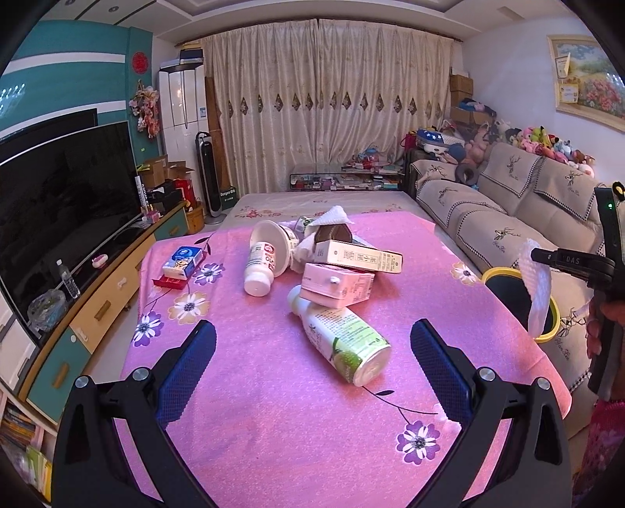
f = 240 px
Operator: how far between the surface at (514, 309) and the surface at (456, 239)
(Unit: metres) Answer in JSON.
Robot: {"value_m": 1.11}
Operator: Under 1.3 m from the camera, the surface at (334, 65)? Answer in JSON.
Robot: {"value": false}
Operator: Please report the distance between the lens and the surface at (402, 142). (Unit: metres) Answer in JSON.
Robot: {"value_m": 2.47}
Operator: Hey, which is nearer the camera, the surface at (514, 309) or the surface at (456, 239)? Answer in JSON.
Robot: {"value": "surface at (514, 309)"}
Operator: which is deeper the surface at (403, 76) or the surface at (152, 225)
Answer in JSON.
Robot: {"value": "surface at (403, 76)"}
